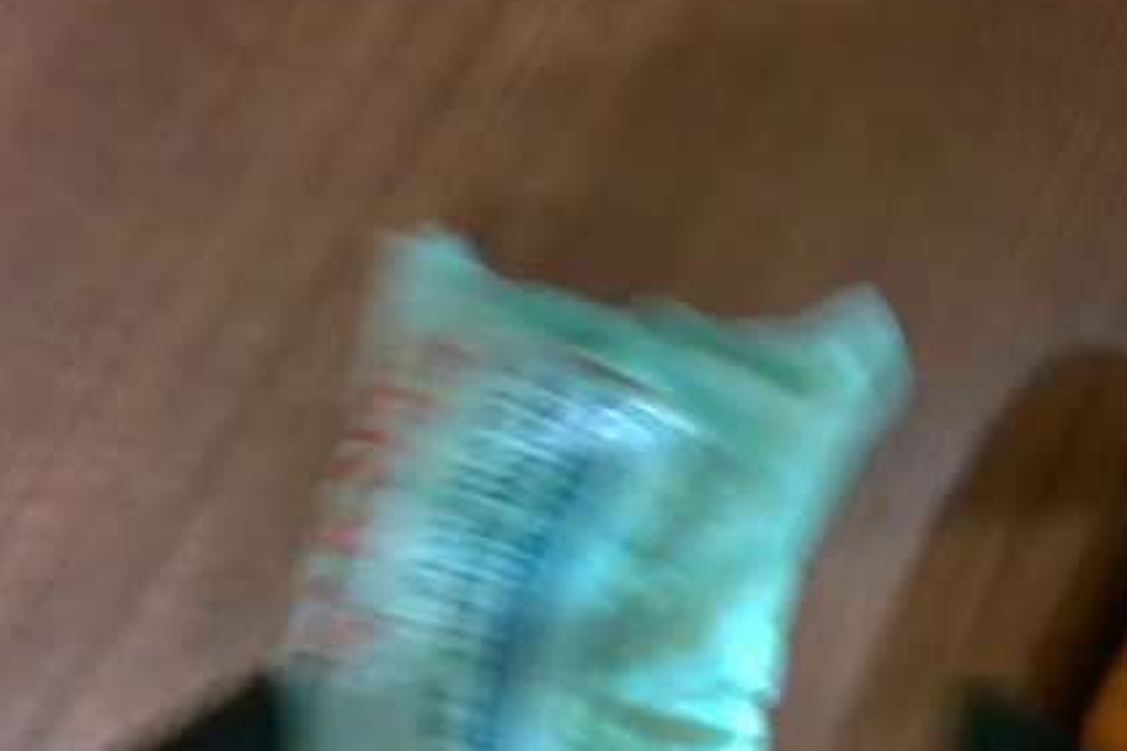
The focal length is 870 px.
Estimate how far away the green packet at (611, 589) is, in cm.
14.9
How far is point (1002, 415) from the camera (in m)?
0.16
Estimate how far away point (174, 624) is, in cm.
14.0
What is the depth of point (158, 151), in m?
0.15
